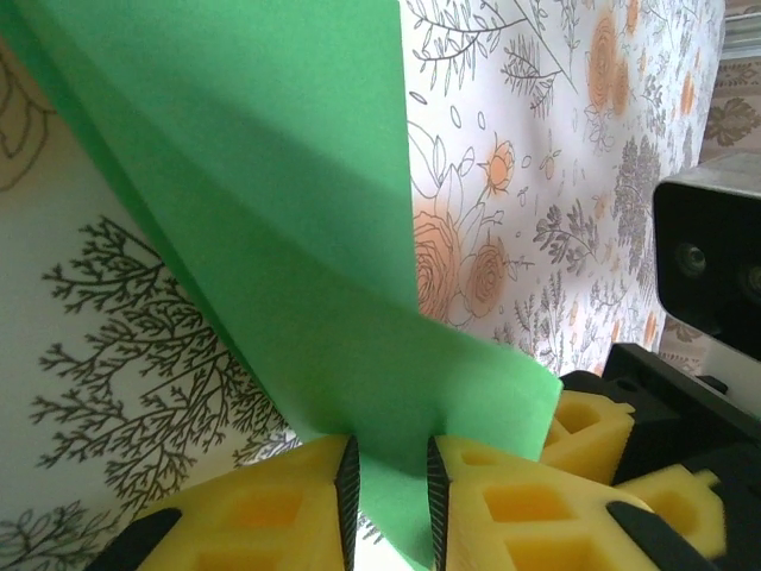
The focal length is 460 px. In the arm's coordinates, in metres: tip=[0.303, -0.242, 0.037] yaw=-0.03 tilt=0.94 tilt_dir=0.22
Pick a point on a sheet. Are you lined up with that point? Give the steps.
Sheet: pixel (299, 238)
Spot straight below the gripper: (375, 447)
Error right in the picture ≈ -0.007 m
Error up in the picture ≈ 0.045 m
Picture right, in the arm's axes = (cos(yaw), sin(yaw)) = (cos(-0.03), sin(-0.03)) = (1.000, -0.030)
Picture up, in the arm's axes = (-sin(yaw), cos(yaw)) = (0.030, 1.000)
Move = error right * picture right + error up * picture up = -0.007 * (1.000, -0.030) + 0.045 * (0.030, 1.000) = (-0.006, 0.045) m
Target = tip + move = (0.303, -0.242) + (-0.006, 0.045) = (0.297, -0.197) m
Length of the move = sqrt((-0.006)^2 + 0.045^2) = 0.045 m
Lined up (within 0.02 m)? 0.045 >= 0.02, so no
